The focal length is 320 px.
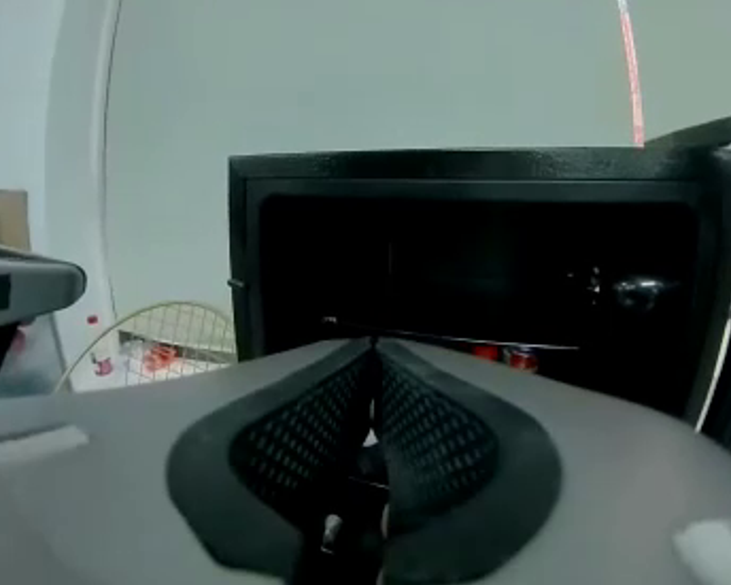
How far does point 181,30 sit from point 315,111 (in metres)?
0.53

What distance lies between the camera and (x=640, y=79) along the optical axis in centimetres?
65.3

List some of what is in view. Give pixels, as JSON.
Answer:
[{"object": "fridge", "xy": [489, 254]}]

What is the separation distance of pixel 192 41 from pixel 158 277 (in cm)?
75.0

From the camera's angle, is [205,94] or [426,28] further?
[205,94]

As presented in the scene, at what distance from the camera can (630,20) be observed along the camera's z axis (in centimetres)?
58.1

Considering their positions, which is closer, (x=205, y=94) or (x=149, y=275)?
(x=205, y=94)

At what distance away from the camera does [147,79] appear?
741 mm

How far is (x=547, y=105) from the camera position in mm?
708

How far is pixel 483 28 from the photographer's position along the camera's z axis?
0.64 meters

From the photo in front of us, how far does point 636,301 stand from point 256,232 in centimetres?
30.4

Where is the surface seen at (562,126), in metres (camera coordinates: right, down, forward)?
(0.564, -0.432, 0.727)

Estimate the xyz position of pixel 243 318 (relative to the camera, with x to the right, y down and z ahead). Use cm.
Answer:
(-10.8, 2.6, 28.8)

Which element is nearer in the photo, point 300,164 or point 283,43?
point 300,164

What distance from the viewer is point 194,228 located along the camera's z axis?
88.8cm

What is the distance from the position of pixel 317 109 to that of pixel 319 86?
6.6cm

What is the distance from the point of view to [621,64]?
2.110ft

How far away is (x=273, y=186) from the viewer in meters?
0.24
